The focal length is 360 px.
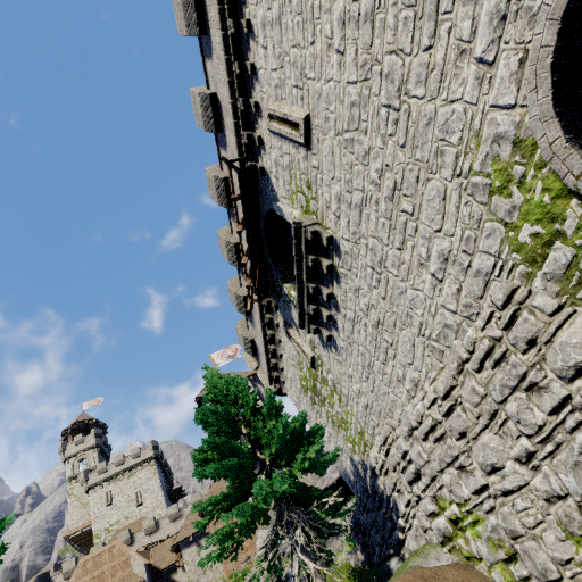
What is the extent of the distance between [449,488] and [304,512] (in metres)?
4.07

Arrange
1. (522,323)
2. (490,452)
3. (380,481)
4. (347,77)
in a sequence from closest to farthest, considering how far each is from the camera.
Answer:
(522,323)
(490,452)
(347,77)
(380,481)

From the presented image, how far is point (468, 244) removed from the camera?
6053mm

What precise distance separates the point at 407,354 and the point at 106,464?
64673mm

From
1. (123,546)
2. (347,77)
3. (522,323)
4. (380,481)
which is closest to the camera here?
(522,323)

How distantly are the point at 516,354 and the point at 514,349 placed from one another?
8cm

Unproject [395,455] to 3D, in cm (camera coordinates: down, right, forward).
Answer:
(449, 284, 959)

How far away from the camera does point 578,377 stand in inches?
184

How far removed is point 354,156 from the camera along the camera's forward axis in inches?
321

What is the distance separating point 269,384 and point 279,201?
459 inches

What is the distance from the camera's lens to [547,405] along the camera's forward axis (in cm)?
510

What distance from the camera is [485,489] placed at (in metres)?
6.53

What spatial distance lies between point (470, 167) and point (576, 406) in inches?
149

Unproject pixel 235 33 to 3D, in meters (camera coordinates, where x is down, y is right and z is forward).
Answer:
(-7.61, -1.61, 11.25)

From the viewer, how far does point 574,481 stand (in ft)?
15.7

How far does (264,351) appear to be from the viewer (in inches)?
767

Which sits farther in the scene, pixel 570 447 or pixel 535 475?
pixel 535 475

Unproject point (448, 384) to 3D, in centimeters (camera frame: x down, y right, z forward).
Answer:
(190, 317, 707)

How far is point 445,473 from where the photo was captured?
24.6ft

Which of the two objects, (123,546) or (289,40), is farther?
(123,546)

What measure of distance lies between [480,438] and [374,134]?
20.4ft

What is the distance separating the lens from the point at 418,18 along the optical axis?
570 cm

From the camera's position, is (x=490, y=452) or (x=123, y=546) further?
(x=123, y=546)
